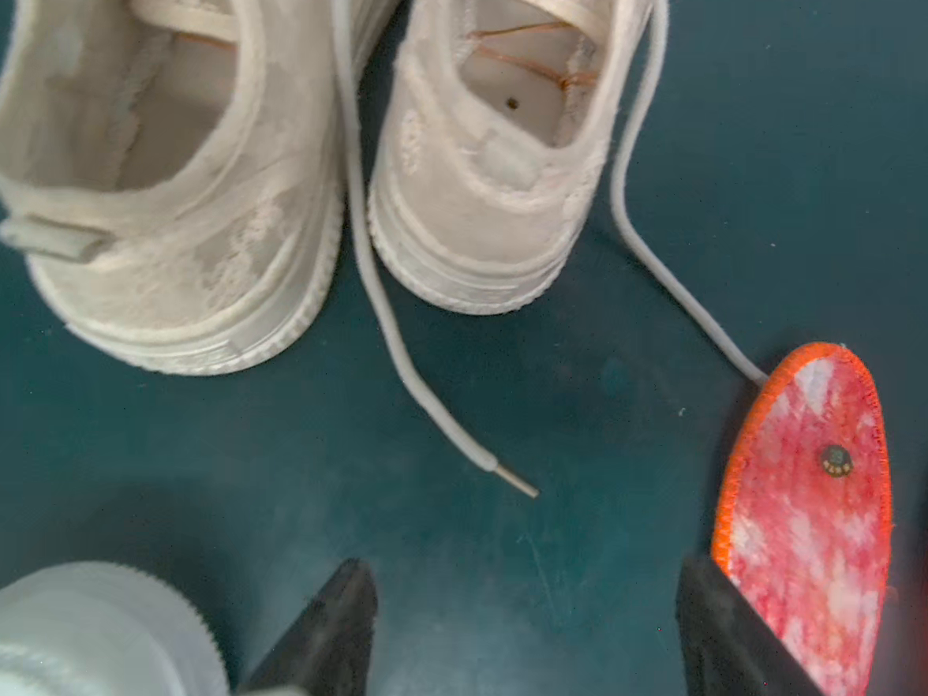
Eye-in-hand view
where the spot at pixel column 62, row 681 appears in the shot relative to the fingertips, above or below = below
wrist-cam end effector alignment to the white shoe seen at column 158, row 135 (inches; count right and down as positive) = [-4.7, -2.1]
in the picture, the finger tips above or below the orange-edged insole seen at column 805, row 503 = below
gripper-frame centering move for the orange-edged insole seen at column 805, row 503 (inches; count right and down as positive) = [+4.7, +3.1]
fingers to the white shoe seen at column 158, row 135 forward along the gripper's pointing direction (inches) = 4.6
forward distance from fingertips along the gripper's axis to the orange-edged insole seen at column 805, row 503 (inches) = 3.7
